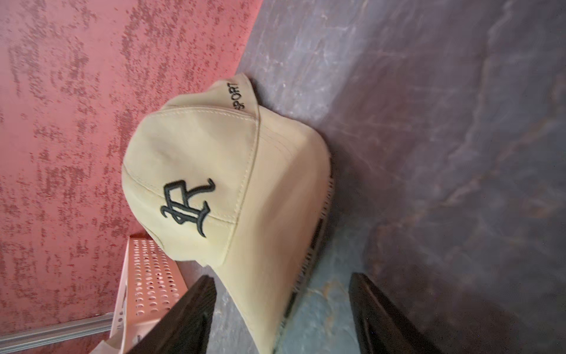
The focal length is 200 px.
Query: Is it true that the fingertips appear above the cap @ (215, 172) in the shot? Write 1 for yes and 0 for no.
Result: 0
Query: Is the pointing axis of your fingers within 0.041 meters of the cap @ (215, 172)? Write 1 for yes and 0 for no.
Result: 0
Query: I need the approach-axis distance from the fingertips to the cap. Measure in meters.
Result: 0.082
